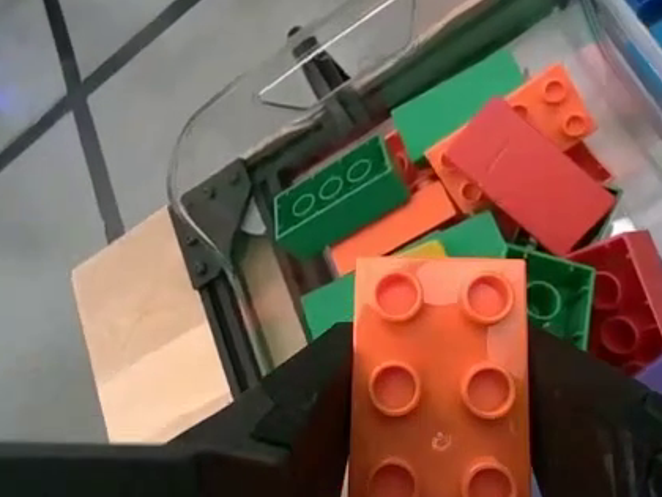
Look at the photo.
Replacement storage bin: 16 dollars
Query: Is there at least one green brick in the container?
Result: Yes, there is.
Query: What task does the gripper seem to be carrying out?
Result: It seems to be picking up or placing a toy brick at a bin of bricks.
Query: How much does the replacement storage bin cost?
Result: The replacement storage bin costs 16 dollars.
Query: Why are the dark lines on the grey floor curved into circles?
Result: They aren't circles; the dark lines on the floor are straight and cross each other.
Query: Taking depth into account, what's the distance between point [320, 5] and the long brick @ [440, 401] (centimetres)?
Result: About 155.4 centimeters.
